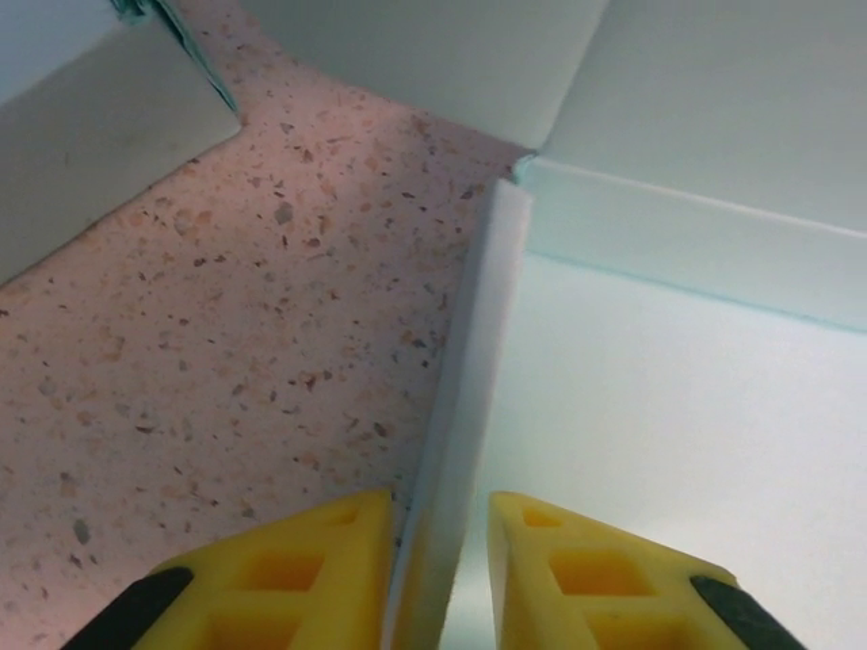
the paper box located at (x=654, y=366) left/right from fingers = 2 inches right
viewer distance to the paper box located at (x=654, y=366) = 5 inches
